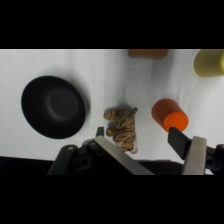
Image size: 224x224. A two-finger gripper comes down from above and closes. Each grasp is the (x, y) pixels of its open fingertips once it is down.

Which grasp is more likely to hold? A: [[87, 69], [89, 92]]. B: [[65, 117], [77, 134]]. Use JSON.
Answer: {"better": "B", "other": "finger_hits_object"}

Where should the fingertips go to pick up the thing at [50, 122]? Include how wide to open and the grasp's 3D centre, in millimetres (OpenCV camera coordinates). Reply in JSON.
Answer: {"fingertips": [[60, 114], [65, 140]], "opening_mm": 87, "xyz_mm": [-148, 44, 364]}

